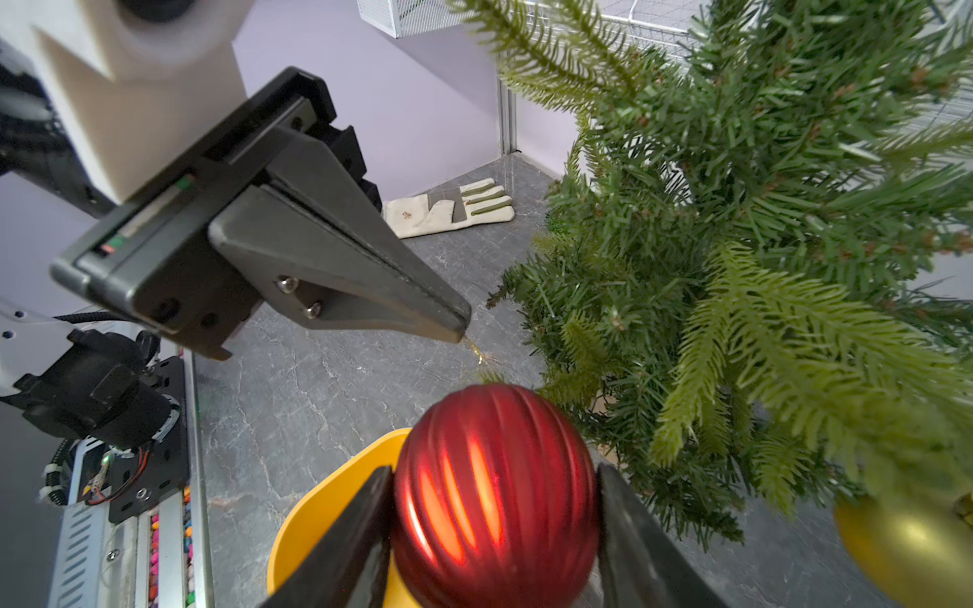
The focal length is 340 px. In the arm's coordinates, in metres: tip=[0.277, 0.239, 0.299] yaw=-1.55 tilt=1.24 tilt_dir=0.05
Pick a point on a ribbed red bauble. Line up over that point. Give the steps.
Ribbed red bauble: at (494, 535)
Going straight down, the gripper lands at: (491, 490)
Gap right in the picture ≈ 0.003 m
Gap up in the picture ≈ -0.015 m
Picture right, in the arm's axes = (cos(yaw), sin(yaw)) = (cos(-1.55), sin(-1.55)) = (0.021, -1.000)
Picture up, in the arm's axes = (-sin(yaw), cos(yaw)) = (1.000, 0.021)
Move = gap right × picture right + gap up × picture up = 0.003 × (0.021, -1.000) + (-0.015) × (1.000, 0.021) = (-0.015, -0.003) m
Target = tip + move = (0.277, 0.239) + (-0.015, -0.003) = (0.262, 0.236) m
Distance to move = √((-0.015)² + (-0.003)²) = 0.015 m
Lined up before the move (within 0.02 m)? 0.015 < 0.02, so yes
